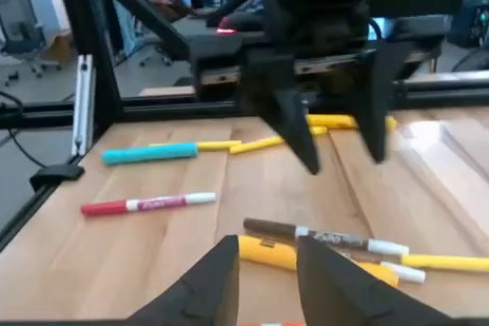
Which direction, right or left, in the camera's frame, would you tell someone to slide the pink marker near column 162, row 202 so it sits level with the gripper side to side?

right

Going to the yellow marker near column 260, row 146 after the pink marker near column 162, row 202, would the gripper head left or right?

right

